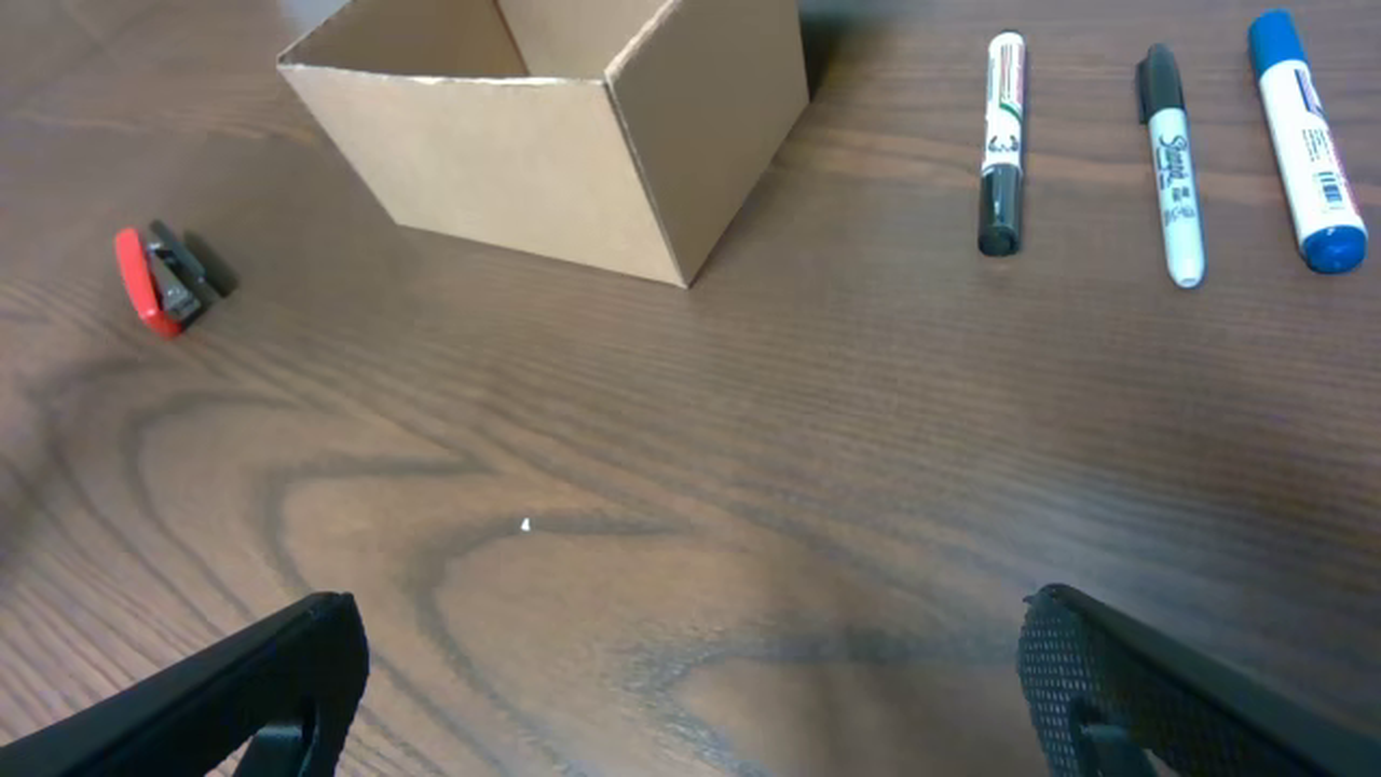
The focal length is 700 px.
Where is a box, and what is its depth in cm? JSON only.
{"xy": [557, 128], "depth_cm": 24.8}
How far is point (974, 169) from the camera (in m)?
0.296
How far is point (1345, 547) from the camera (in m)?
0.179
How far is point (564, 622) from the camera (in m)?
0.224
